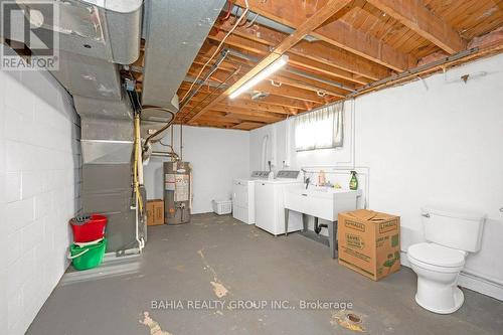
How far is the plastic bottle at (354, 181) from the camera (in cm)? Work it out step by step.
Endpoints: (353, 170), (353, 190)
True size: about 28.6 cm
Size in pixels = 190 - 170 = 20 px
Focal length: about 220 px
Distance = focal length * true size / size in pixels = 220 * 28.6 / 20 = 314.6 cm
